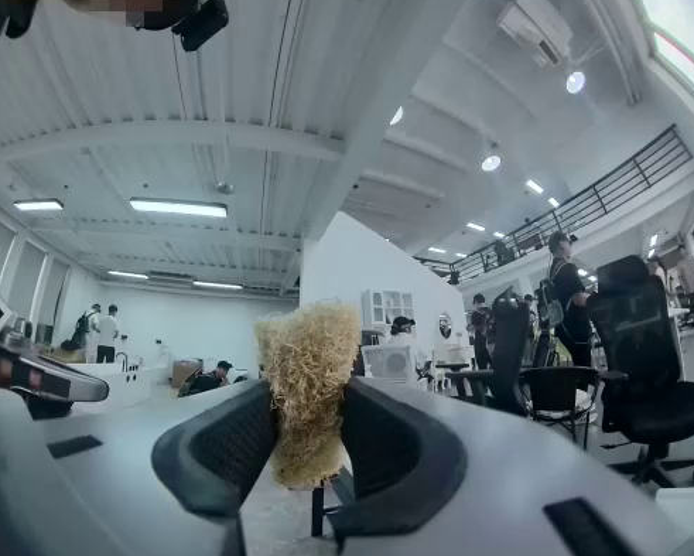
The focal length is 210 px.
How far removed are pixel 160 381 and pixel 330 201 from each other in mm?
5698

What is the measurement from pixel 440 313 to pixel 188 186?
4885 mm

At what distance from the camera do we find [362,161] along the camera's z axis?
1.682 m

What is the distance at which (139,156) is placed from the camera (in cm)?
134.3

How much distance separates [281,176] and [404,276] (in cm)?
320.7

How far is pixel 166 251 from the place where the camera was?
3307 millimetres

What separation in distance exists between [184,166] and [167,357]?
4.945 m

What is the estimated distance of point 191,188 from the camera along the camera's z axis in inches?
77.62

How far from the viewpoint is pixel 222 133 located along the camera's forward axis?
50.50 inches

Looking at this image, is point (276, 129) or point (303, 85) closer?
point (303, 85)

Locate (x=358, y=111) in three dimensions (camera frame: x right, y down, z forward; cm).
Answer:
(12.8, -127.0, 139.0)

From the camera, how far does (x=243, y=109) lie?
127.0 cm

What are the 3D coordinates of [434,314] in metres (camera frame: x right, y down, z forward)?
(1.819, 0.757, 4.346)

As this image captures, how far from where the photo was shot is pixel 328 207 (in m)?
2.263

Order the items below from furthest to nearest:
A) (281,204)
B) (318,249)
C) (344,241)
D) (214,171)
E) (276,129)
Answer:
(344,241) → (318,249) → (281,204) → (214,171) → (276,129)

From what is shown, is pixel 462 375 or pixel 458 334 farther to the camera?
pixel 458 334

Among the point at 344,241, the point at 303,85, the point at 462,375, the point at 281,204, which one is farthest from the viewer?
the point at 344,241

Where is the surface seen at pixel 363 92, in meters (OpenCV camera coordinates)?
(0.172, -1.335, 1.262)

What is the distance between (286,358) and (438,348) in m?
4.363

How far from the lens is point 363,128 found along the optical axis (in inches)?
53.91

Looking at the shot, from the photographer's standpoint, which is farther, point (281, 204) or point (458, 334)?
point (458, 334)

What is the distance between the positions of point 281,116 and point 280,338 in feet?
6.297

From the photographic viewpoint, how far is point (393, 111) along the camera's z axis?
1239 mm
